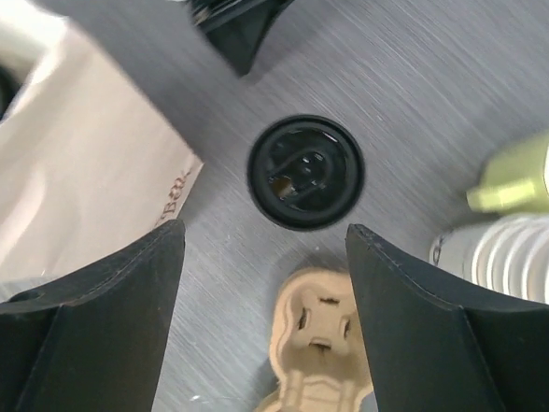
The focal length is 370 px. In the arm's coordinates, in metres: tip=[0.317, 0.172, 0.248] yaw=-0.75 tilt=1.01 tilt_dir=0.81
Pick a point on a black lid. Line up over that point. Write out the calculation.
Black lid: at (304, 162)
Where the gripper would land: (263, 234)
Error right in the picture ≈ 0.029 m
Error up in the picture ≈ 0.051 m
Picture right, in the arm's axes = (cos(yaw), sin(yaw)) = (cos(-0.75), sin(-0.75)) = (0.732, -0.682)
Picture up, in the arm's axes = (-sin(yaw), cos(yaw)) = (0.682, 0.732)
Move = error right · picture right + error up · picture up = 0.029 · (0.732, -0.682) + 0.051 · (0.682, 0.732) = (0.056, 0.018) m
New position = tip + move = (0.317, 0.172) + (0.056, 0.018) = (0.373, 0.190) m
Distance to move = √(0.056² + 0.018²) = 0.059 m
Lined up to begin with (within 0.02 m)? 0.059 ≥ 0.02, so no
